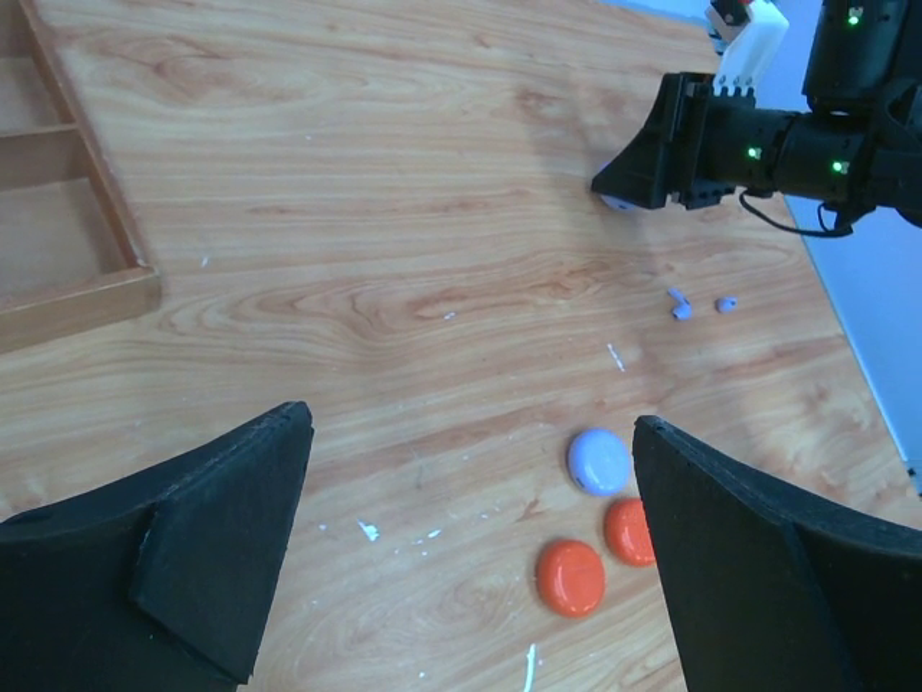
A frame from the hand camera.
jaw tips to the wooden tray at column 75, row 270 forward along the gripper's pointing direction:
14.2 centimetres.
